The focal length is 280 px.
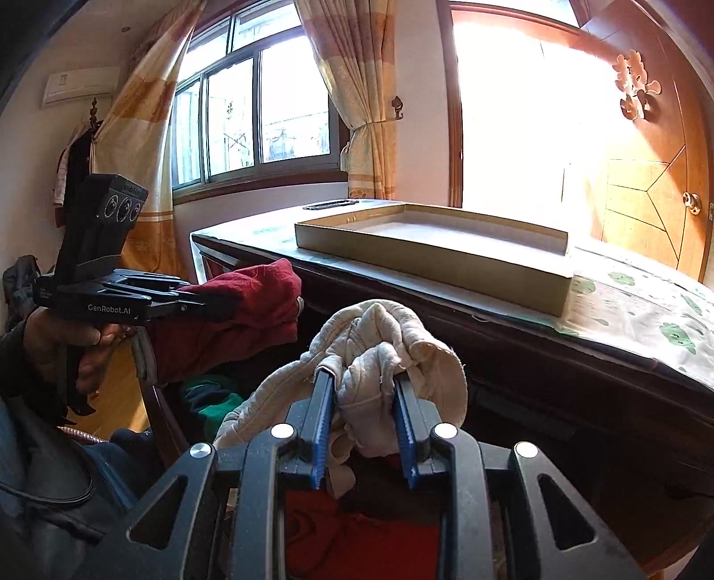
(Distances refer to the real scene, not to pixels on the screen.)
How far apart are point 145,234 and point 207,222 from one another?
1.560ft

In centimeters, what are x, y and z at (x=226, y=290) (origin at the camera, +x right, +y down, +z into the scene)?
(-10.6, -1.5, 19.4)

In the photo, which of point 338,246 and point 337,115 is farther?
point 337,115

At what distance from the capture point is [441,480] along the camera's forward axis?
6.4cm

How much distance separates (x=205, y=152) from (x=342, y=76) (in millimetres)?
1181

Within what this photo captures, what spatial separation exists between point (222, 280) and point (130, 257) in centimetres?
191.6

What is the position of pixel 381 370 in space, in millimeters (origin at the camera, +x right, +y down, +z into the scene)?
(8, 26, 112)

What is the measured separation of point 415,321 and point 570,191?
2.757m

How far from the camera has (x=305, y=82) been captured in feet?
3.600

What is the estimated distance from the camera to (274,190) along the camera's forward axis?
4.493 ft

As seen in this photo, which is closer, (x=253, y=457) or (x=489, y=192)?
(x=253, y=457)

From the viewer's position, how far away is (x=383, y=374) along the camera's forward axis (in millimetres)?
109

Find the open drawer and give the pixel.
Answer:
[165, 424]

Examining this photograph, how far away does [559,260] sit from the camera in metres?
0.264

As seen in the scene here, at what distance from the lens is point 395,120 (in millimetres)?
1032

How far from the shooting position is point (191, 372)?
0.204 meters

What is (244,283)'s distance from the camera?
20.3 cm

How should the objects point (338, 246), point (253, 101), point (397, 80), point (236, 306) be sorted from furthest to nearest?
point (253, 101), point (397, 80), point (338, 246), point (236, 306)
